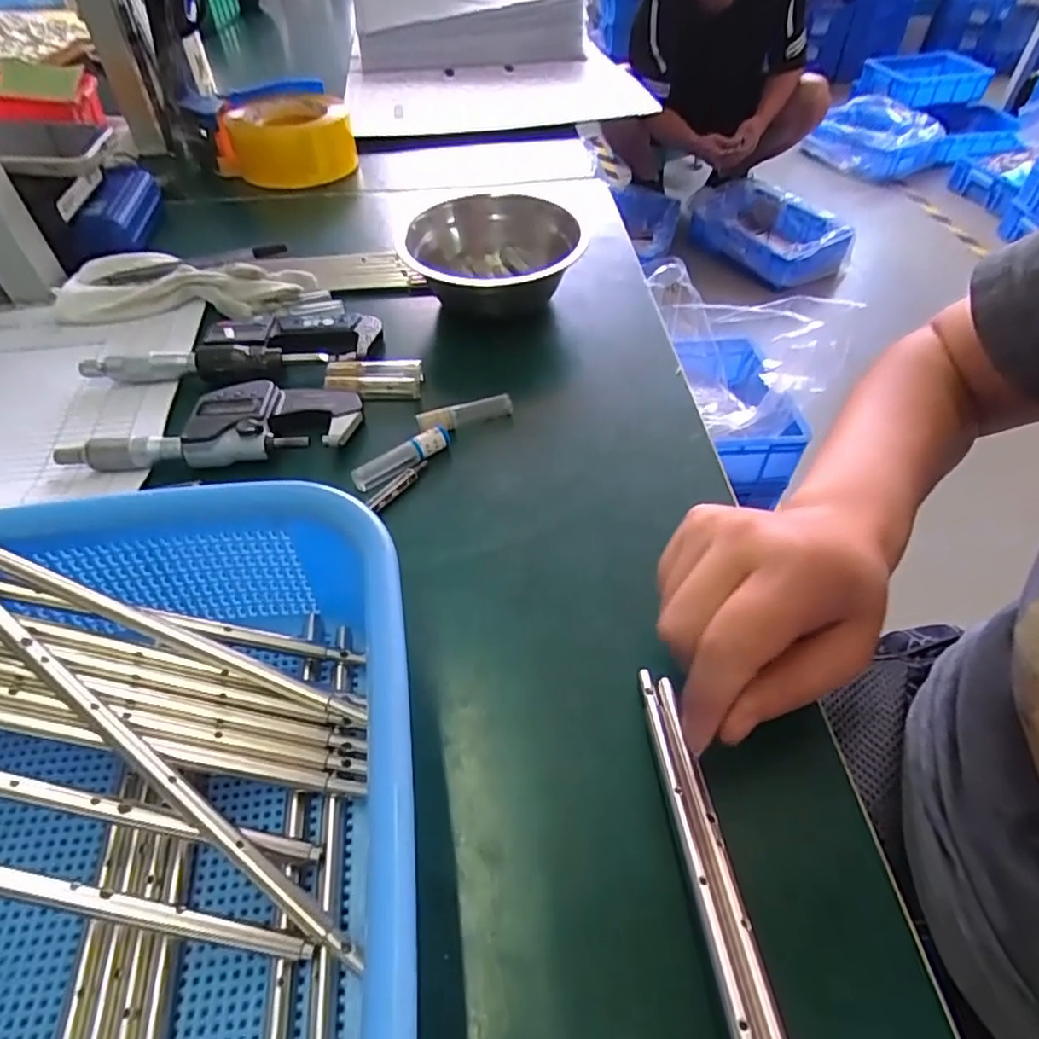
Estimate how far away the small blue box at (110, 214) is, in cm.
50.7
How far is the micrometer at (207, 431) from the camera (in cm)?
35.5
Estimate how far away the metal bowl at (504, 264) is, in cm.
45.5
